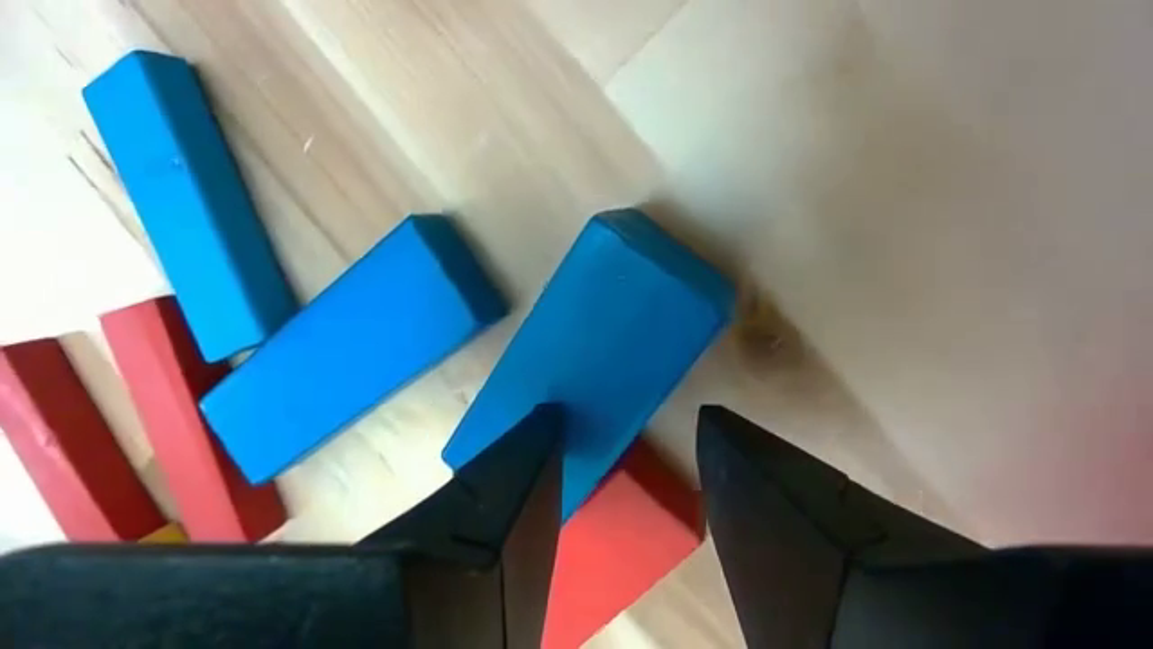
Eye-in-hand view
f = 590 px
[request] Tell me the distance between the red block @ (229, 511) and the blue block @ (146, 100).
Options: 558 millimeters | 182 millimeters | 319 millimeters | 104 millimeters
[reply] 104 millimeters
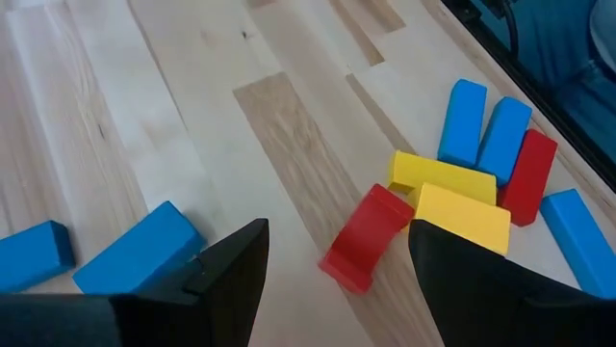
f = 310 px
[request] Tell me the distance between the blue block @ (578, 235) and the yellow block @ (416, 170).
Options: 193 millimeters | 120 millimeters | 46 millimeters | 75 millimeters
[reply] 120 millimeters
